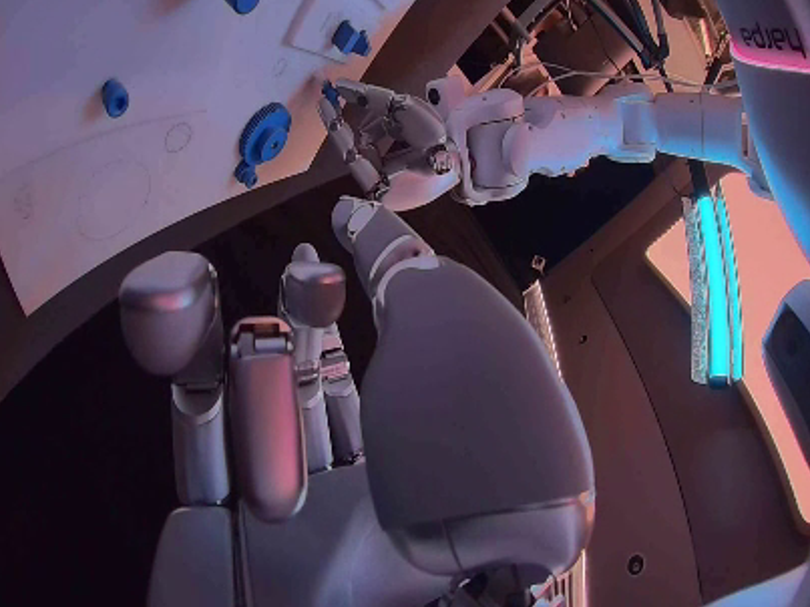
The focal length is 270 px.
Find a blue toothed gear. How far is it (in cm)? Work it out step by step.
Pixel: (264, 135)
Edge pixels: (235, 172), (285, 109)
Size in the image = sqrt((285 - 235)^2 + (172 - 109)^2) = 80 px
Physical size ≈ 7.7 cm
Depth = focal length * physical size / size in the image = 270 * 7.7 / 80 = 26.0 cm
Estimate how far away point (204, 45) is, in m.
0.125
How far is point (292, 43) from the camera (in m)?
0.184
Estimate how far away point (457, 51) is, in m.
0.550
